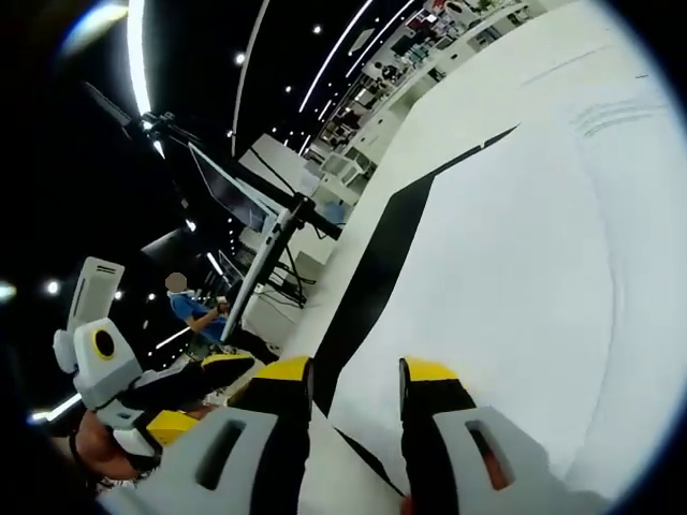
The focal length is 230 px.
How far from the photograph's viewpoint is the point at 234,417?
0.156 feet

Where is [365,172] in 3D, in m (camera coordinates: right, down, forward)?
(0.185, -1.236, 2.920)

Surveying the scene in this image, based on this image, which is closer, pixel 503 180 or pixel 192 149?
pixel 503 180

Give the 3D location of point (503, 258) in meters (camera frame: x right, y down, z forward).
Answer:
(0.094, -0.003, 0.118)

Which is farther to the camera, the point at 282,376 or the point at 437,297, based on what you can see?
the point at 437,297

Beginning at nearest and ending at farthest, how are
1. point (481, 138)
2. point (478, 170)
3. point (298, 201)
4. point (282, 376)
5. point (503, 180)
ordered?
point (282, 376)
point (503, 180)
point (478, 170)
point (481, 138)
point (298, 201)

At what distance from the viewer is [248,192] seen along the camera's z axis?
1.177 ft

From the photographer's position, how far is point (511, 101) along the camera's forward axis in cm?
18.3

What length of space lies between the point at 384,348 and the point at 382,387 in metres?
0.035

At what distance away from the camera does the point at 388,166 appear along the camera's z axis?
19.94 inches

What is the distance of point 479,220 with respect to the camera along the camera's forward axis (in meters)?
0.156

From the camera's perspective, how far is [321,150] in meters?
4.904

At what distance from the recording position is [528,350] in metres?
0.076

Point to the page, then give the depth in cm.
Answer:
[515, 236], 11.7 cm

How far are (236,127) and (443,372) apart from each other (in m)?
4.399

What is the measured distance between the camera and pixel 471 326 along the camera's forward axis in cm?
11.6

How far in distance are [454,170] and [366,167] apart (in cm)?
296.3

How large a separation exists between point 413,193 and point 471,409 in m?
0.287
